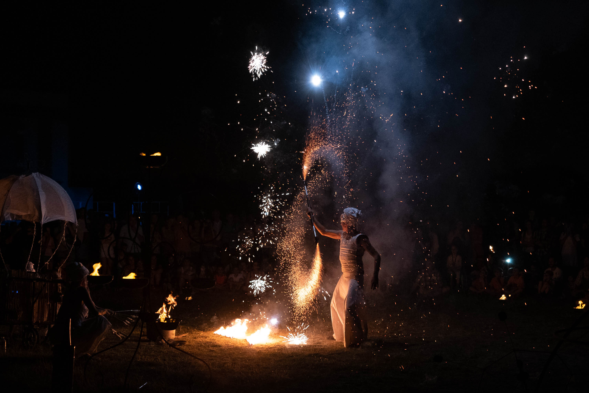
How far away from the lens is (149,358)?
6.08 meters

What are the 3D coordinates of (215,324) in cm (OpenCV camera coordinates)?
(-136, 220, 826)

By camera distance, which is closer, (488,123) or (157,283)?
(157,283)

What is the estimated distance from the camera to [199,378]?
5.28 meters

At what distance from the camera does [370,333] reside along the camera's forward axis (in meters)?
7.78

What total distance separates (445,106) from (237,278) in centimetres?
749

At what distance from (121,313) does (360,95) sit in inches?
301

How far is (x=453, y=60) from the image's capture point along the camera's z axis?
39.2ft

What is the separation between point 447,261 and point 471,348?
15.6 ft

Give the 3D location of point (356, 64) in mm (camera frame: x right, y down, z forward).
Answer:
(1498, -3179, 11586)

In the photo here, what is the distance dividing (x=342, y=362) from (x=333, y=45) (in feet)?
26.8

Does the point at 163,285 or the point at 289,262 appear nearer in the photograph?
the point at 163,285

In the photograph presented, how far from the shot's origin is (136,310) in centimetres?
793

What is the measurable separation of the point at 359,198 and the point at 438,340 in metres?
6.17

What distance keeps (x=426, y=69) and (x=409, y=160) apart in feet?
8.66

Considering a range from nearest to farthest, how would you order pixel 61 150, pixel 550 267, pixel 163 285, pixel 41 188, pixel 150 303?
pixel 150 303 < pixel 41 188 < pixel 163 285 < pixel 550 267 < pixel 61 150

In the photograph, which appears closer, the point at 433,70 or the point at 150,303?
the point at 150,303

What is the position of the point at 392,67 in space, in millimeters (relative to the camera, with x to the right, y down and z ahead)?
(2414, -3173, 11828)

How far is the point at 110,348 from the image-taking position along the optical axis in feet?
20.3

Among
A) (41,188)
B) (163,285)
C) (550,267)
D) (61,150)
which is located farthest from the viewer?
(61,150)

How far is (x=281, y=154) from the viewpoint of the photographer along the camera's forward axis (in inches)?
637

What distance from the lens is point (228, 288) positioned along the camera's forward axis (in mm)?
11477

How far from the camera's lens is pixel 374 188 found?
503 inches
